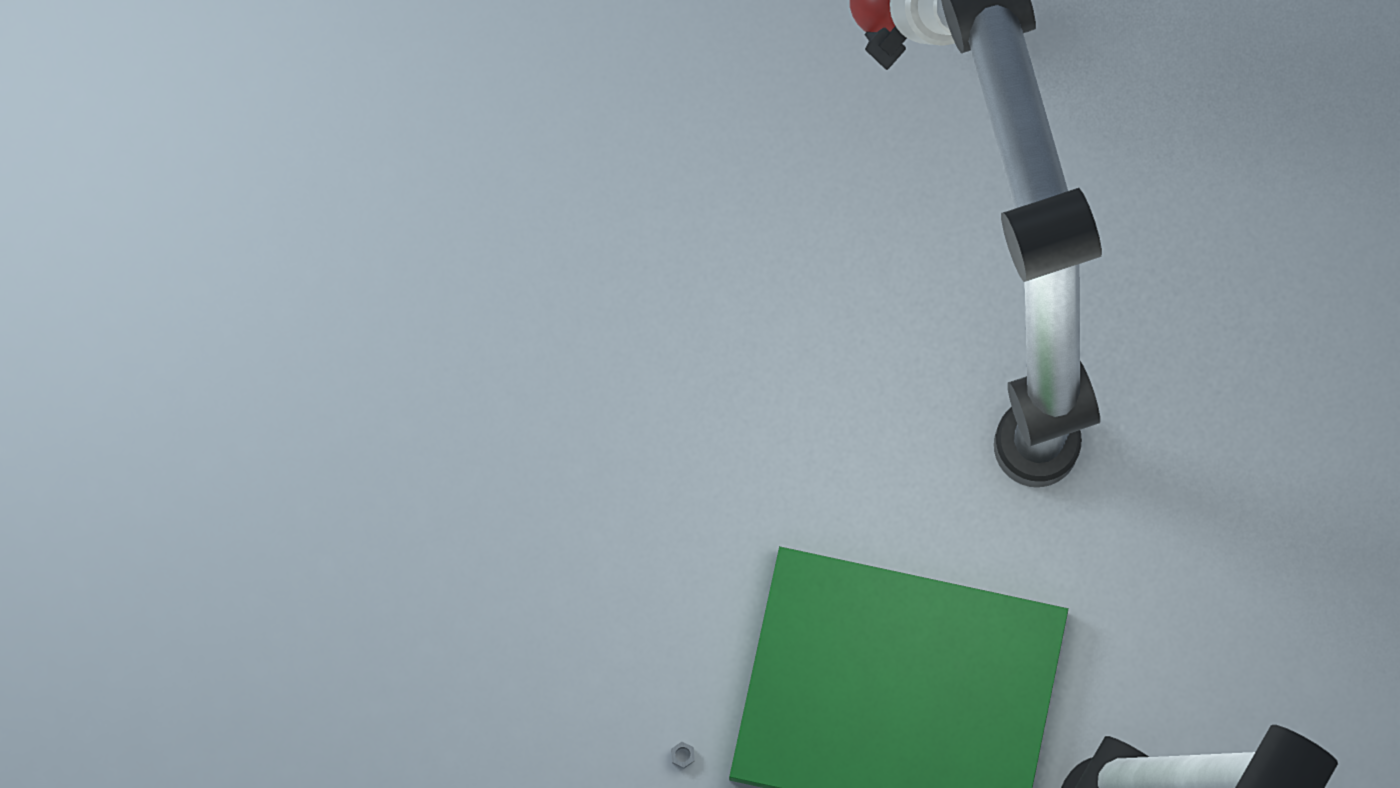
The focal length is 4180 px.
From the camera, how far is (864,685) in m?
3.533

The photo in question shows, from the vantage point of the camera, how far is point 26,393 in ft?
11.844

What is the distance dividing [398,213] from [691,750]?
536mm

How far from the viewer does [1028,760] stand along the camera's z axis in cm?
352.0

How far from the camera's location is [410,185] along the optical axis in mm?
3648

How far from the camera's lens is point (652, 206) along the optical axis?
3.644 metres

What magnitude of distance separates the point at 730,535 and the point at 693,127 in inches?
14.32

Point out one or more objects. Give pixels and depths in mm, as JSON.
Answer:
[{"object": "box", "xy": [894, 681], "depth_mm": 3534}]

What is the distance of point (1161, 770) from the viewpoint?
321.3 centimetres

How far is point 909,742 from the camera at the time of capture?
3.523 m

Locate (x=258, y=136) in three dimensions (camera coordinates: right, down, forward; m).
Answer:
(-0.386, -0.225, 3.657)

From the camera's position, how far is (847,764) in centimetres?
352.0

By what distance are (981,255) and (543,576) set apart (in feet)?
1.551

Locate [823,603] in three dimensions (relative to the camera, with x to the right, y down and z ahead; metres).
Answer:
(0.105, 0.178, 3.548)

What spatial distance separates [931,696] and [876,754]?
0.223 feet
